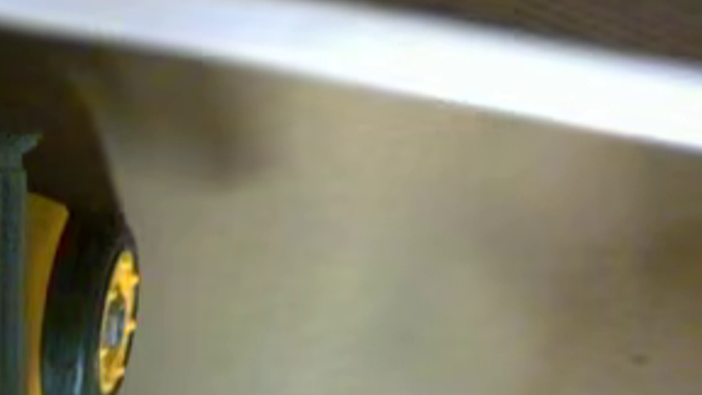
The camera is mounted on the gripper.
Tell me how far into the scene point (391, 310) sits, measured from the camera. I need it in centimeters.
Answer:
14.0 centimeters.
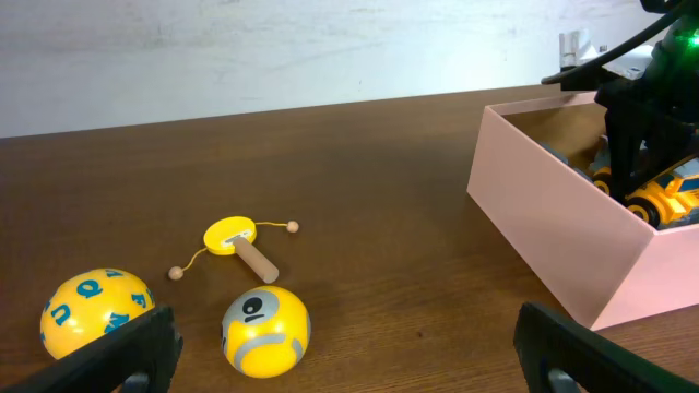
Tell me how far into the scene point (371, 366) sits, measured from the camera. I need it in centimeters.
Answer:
24.6 centimeters.
